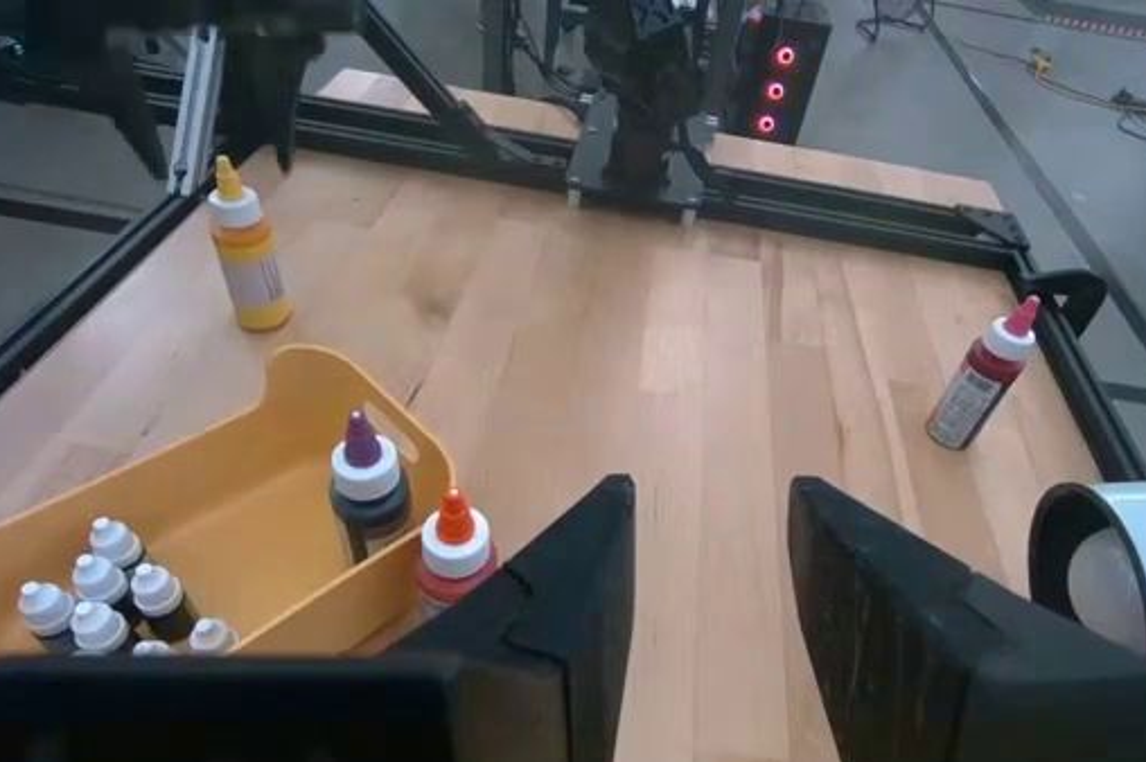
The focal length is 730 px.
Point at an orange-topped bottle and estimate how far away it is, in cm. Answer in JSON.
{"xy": [461, 553], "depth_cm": 28.8}
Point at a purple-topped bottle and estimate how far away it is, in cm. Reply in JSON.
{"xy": [371, 499], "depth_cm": 32.0}
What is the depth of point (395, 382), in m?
0.482
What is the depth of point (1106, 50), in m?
3.925
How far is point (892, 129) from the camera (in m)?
3.156
